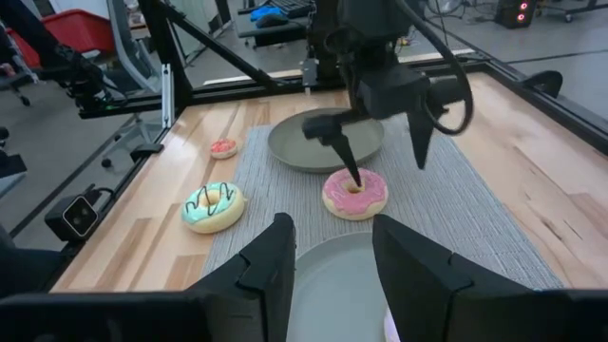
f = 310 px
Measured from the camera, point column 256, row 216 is 412 mm away.
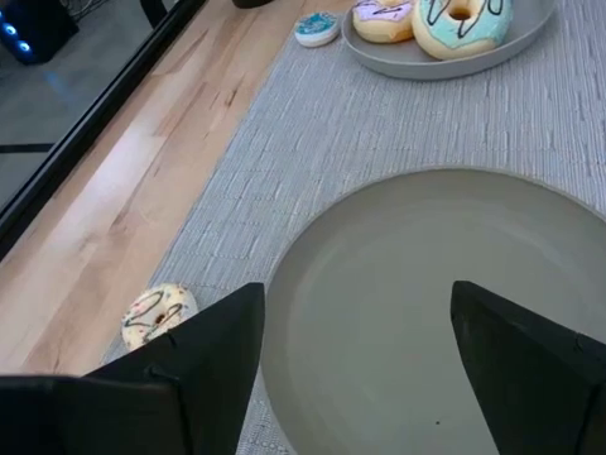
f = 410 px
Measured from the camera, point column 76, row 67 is 2788 mm away.
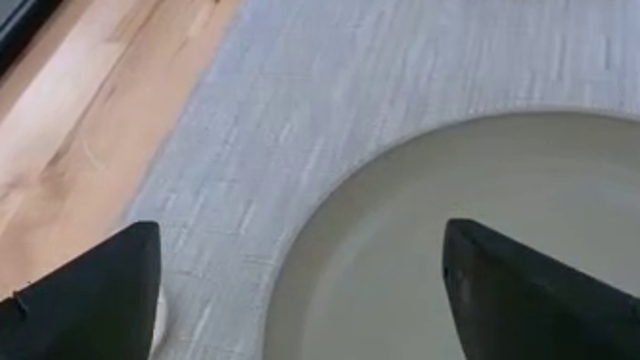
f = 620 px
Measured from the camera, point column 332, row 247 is 265 mm away.
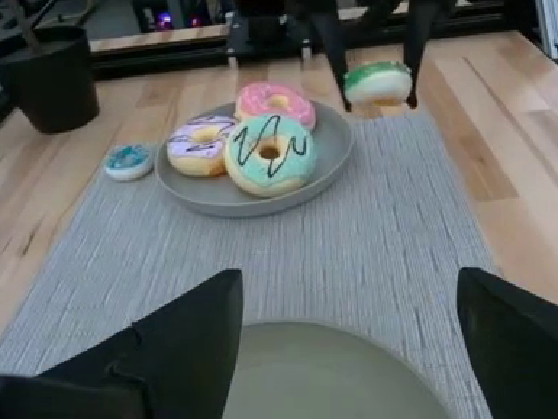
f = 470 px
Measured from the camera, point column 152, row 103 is 626 mm away.
